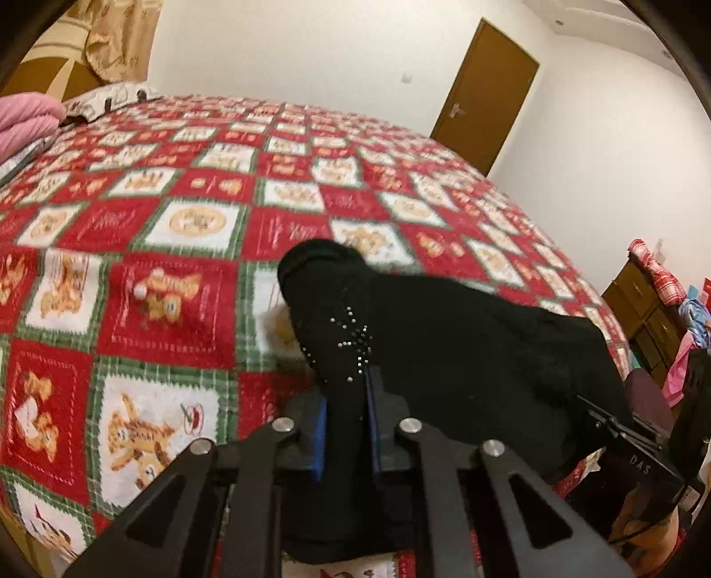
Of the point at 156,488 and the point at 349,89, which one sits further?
the point at 349,89

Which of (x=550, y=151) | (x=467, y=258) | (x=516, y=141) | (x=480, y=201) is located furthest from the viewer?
(x=516, y=141)

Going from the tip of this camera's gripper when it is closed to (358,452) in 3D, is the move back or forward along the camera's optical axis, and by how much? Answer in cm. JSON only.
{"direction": "back", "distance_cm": 3.8}

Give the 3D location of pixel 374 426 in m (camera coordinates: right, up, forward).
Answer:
(0.008, -0.038, 0.079)

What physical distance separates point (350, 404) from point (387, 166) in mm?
518

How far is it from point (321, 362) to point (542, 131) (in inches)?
120.83

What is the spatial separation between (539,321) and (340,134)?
0.715 m

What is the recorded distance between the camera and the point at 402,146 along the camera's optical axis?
2.685 ft

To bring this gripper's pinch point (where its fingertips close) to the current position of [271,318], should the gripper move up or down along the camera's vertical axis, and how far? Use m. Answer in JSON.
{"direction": "up", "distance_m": 0.025}

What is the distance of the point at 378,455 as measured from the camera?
2.65 inches

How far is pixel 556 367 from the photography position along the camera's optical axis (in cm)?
15.8

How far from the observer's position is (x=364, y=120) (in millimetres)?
1156

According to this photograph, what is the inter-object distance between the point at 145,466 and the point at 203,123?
660 mm

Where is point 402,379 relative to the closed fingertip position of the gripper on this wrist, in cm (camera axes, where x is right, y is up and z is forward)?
(2.8, -0.4, 0.4)

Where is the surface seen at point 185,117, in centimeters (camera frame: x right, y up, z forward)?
(-43.2, 49.5, 50.1)

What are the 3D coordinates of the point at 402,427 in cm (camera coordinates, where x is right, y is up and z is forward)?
(1.6, -3.7, 7.4)

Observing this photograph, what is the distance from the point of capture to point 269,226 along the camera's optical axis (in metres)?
0.241

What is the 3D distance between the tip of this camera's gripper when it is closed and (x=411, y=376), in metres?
0.034

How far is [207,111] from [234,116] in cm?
14.0

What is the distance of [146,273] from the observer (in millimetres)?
150

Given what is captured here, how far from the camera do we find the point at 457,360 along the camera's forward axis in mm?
147

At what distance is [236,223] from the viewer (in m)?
0.227

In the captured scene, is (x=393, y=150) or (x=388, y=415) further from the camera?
(x=393, y=150)

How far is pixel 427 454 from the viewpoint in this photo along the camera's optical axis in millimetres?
63

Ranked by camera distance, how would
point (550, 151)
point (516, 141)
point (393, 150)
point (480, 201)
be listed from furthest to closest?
1. point (516, 141)
2. point (550, 151)
3. point (393, 150)
4. point (480, 201)

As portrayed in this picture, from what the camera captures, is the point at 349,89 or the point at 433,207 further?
the point at 349,89

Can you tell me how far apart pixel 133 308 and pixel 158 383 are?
0.055 meters
